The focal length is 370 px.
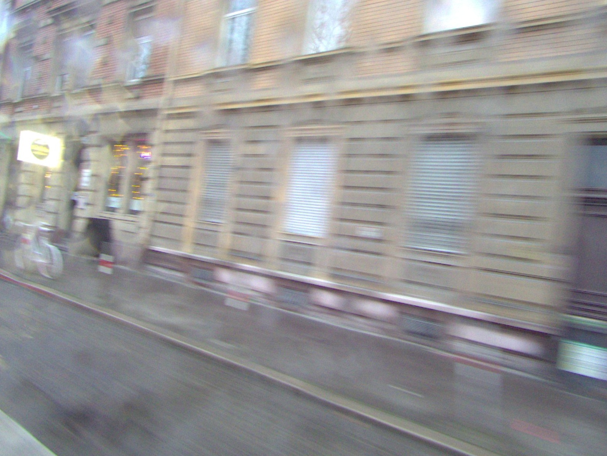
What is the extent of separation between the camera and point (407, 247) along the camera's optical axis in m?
6.57

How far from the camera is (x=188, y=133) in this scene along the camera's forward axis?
9.48m

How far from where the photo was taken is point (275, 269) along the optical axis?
7726 mm

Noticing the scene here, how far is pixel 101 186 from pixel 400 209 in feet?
31.1

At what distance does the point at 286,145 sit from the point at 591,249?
5.54 metres

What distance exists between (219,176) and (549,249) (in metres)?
6.91

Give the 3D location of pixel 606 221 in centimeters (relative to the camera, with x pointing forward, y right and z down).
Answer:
(514, 423, -8)

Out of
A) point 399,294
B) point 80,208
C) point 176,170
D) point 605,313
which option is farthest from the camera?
point 80,208

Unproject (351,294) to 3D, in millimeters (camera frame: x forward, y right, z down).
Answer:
(6792, 883, 1170)

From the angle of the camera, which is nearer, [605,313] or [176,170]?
[605,313]

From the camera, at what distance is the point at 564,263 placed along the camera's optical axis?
5167 millimetres

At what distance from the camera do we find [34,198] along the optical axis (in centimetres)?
1386

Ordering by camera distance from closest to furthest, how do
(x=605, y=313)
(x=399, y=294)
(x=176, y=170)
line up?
(x=605, y=313) → (x=399, y=294) → (x=176, y=170)

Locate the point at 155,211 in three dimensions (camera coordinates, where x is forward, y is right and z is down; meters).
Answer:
(9.88, -3.85, -0.41)

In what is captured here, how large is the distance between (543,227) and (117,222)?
34.9ft

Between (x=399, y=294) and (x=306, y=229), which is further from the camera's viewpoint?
(x=306, y=229)

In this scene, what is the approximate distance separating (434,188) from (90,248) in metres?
5.91

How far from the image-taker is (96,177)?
11.7 meters

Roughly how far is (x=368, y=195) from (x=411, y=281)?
1.63m

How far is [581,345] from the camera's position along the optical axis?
4.58 metres

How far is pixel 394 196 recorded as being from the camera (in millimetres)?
6552

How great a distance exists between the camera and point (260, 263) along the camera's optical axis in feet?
26.0

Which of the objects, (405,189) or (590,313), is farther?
(405,189)
